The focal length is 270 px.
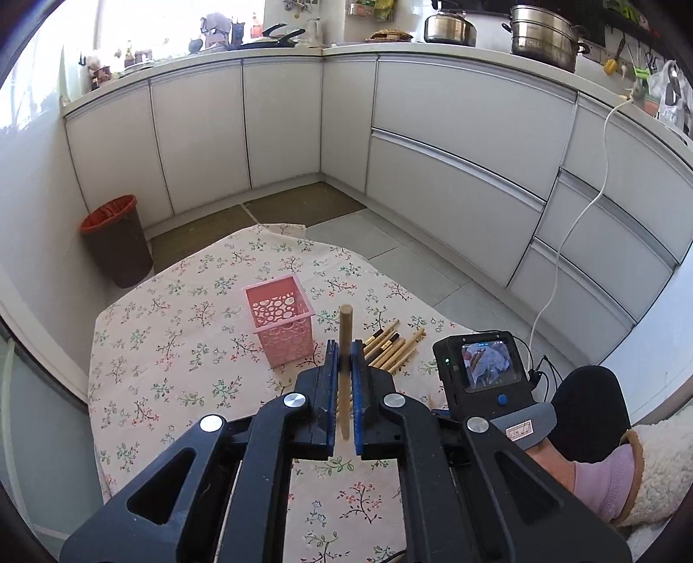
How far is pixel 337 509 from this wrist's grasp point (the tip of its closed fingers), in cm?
24.5

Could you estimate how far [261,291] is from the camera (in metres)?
0.35

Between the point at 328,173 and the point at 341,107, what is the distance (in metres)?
0.39

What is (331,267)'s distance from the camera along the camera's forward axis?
532 millimetres

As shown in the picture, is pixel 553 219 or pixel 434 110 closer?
pixel 553 219

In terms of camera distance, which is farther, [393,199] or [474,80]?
[393,199]

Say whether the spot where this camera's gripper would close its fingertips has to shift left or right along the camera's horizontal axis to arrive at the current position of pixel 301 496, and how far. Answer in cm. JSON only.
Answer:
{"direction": "left", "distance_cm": 5.3}

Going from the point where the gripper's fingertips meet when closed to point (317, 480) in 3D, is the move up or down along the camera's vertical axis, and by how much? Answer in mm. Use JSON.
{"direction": "down", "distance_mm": 199}

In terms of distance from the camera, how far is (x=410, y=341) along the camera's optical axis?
0.41m

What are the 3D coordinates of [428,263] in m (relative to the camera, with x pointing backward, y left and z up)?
(-0.985, -0.309, 0.075)

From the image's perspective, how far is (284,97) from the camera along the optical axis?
39.34 inches

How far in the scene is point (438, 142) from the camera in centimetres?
76.1

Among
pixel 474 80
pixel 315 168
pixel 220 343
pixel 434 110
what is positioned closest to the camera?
pixel 220 343

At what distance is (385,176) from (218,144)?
2.455 feet

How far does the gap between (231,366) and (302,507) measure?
0.744 ft

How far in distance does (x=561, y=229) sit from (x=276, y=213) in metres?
1.14

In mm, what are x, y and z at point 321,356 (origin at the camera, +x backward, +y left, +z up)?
(-386, 38, -108)

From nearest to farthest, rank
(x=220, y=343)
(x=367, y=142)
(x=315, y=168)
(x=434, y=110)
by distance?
(x=220, y=343) → (x=434, y=110) → (x=367, y=142) → (x=315, y=168)

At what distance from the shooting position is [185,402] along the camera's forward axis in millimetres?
307

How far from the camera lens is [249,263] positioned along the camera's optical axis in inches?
20.66

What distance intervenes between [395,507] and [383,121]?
1121 millimetres

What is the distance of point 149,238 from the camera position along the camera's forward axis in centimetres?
101.6

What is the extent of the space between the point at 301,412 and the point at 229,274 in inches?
18.80

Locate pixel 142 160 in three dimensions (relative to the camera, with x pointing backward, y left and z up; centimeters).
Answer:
(-77.6, 84.8, 51.2)

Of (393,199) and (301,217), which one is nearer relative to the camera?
(393,199)

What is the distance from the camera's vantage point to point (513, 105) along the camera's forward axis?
0.49 meters

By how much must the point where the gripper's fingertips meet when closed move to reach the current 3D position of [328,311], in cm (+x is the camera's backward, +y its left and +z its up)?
(-32.1, 3.0, -1.2)
